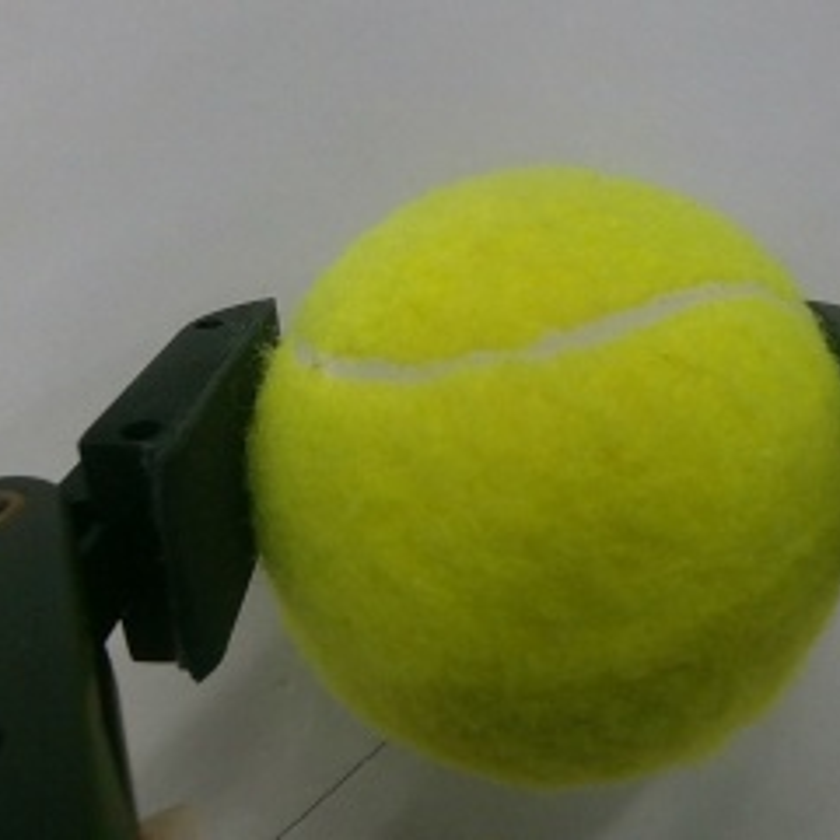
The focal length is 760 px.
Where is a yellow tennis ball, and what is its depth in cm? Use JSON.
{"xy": [554, 435], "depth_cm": 5.3}
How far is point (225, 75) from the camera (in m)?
0.133
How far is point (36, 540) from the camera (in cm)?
6.8
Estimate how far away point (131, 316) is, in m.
0.121
